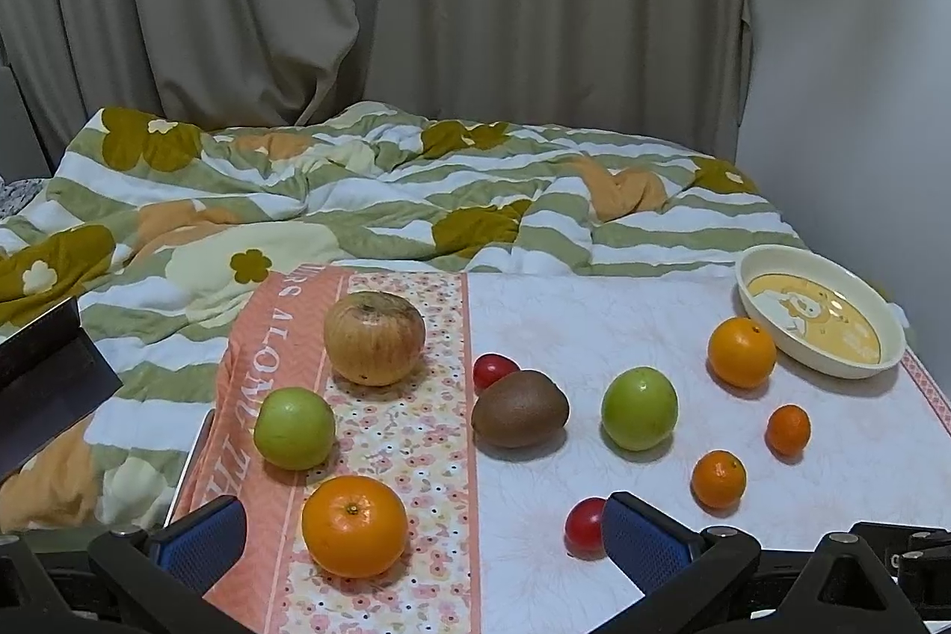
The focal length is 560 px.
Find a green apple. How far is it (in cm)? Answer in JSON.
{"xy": [294, 428], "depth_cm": 32.9}
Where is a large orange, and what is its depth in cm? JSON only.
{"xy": [354, 527], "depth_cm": 27.9}
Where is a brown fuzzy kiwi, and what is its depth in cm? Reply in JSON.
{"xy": [519, 410], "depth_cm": 34.8}
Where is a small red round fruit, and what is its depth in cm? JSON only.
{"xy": [586, 525], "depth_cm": 29.8}
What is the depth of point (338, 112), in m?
1.45
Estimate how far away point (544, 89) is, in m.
1.42
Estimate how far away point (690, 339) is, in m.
0.45
